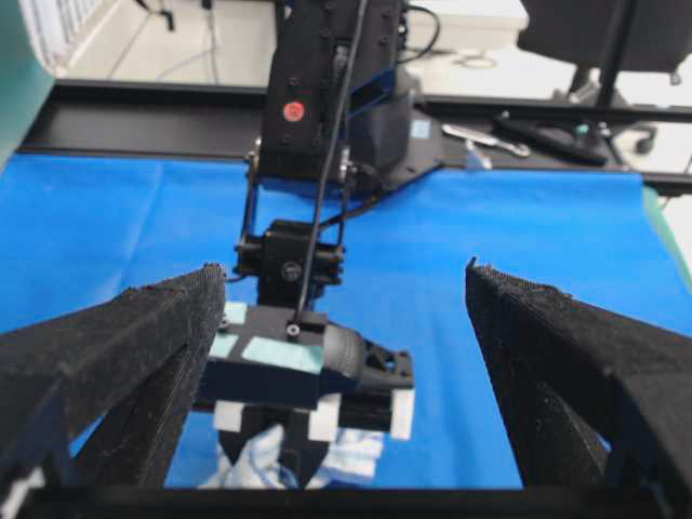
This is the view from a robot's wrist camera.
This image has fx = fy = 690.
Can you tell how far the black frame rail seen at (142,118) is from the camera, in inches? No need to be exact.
35 inches
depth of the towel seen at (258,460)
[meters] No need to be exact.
0.36 meters
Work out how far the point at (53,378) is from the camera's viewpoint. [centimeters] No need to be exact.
9 centimeters
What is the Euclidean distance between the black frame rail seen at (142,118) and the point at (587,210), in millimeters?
550 millimeters
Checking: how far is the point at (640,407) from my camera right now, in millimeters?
88 millimeters
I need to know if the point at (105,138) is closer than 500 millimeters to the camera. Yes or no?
no
